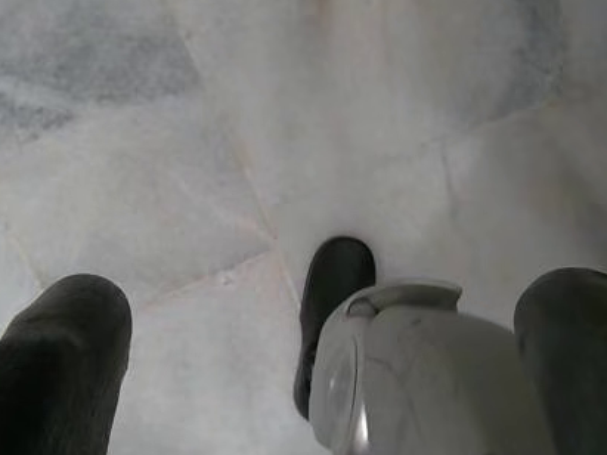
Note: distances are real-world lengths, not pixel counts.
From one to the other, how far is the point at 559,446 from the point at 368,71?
0.530 m

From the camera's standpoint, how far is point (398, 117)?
0.588 metres

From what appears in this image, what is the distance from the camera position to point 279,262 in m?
0.595

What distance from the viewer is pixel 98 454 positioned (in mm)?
78

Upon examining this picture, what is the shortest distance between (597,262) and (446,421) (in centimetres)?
53.4

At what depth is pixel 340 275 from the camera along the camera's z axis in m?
0.572

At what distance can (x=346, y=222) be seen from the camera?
59.4 cm

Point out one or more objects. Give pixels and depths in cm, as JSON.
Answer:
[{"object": "marble floor", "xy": [28, 68], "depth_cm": 58.1}]

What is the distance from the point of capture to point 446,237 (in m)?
0.596

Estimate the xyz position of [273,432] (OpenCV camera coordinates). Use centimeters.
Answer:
(-3.2, 21.5, 60.5)

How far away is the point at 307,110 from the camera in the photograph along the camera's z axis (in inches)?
23.07

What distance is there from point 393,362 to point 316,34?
18.10 inches

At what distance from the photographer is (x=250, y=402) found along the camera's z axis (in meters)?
0.603

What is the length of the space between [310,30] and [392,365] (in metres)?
0.462

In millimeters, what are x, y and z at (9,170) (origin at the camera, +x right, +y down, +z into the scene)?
(-297, -57, 587)
